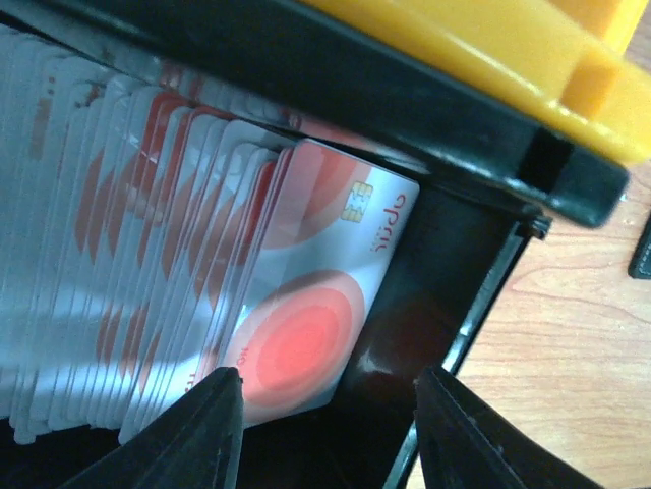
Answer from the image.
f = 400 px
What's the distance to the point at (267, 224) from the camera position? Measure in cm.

Around 10.7 cm.

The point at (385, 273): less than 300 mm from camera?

Yes.

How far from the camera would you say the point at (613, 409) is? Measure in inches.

Roughly 8.7 in.

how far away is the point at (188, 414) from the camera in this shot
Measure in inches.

Somewhere near 2.7 in.

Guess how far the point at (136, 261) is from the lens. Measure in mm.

108 mm, roughly.

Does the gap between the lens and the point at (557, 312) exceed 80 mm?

Yes.

